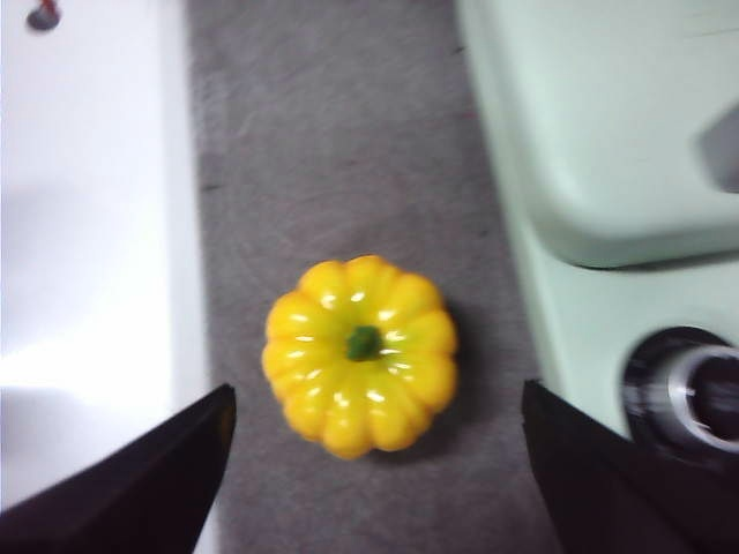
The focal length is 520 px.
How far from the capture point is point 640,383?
0.179 metres

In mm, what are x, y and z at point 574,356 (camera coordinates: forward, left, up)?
(187, -70, -29)

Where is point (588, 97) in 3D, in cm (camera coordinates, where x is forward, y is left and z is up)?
(18.0, -7.2, 6.1)

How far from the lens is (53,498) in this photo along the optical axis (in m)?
0.076

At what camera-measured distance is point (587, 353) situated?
0.614 feet

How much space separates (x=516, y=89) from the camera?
18.8 centimetres

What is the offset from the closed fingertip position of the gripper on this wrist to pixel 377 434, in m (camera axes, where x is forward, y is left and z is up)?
(0.068, 0.002, -0.029)

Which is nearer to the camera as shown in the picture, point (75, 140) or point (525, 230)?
point (525, 230)

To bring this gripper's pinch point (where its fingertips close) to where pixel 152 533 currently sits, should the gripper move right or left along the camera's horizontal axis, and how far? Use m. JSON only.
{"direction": "left", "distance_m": 0.038}

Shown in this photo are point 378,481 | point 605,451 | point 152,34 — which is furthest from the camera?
point 152,34

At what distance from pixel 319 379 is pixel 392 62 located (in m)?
0.188

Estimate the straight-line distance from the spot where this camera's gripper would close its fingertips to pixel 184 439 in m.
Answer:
0.046

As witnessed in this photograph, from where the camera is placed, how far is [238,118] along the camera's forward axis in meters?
0.286

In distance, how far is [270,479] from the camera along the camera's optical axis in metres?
0.233

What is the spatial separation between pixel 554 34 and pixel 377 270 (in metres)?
0.108

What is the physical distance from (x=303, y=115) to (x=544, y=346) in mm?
177

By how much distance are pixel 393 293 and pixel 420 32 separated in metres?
0.173

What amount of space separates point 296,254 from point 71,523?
197 mm

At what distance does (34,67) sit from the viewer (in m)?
0.301

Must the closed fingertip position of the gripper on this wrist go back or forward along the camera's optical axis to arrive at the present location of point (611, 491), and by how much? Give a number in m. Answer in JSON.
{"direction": "back", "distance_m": 0.040}

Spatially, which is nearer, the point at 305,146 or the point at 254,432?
the point at 254,432

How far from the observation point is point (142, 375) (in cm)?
24.8

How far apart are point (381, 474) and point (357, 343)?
0.074 m

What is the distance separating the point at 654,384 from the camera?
0.568ft

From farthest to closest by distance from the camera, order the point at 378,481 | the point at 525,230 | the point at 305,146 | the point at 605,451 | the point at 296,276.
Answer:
the point at 305,146
the point at 296,276
the point at 378,481
the point at 525,230
the point at 605,451

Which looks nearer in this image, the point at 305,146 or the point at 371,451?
the point at 371,451

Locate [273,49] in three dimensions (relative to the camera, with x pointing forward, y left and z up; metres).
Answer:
(0.298, 0.060, 0.129)
